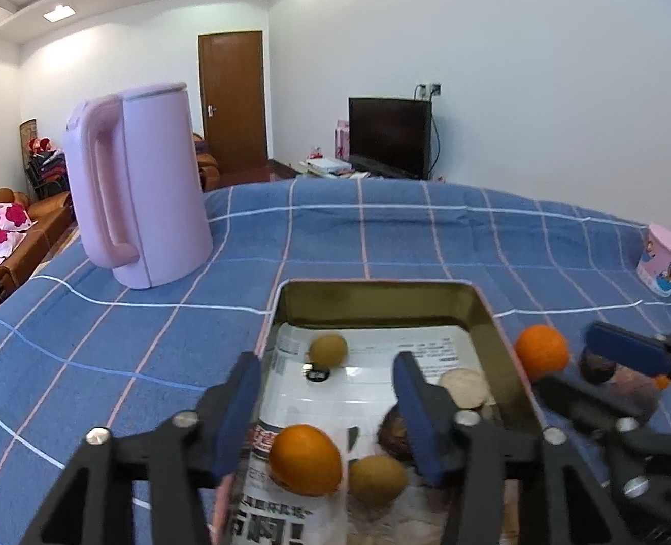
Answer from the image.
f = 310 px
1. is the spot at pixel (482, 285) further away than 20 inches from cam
nope
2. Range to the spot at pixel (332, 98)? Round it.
approx. 94 inches
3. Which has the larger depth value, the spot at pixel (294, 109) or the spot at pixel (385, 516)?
the spot at pixel (294, 109)
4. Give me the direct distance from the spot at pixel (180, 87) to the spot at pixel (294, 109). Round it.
approx. 131 inches
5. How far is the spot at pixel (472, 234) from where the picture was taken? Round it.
approx. 14 inches
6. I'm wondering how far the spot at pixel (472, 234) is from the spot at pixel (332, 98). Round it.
approx. 99 inches
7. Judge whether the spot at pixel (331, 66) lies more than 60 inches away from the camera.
yep
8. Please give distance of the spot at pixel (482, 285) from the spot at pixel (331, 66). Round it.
approx. 104 inches
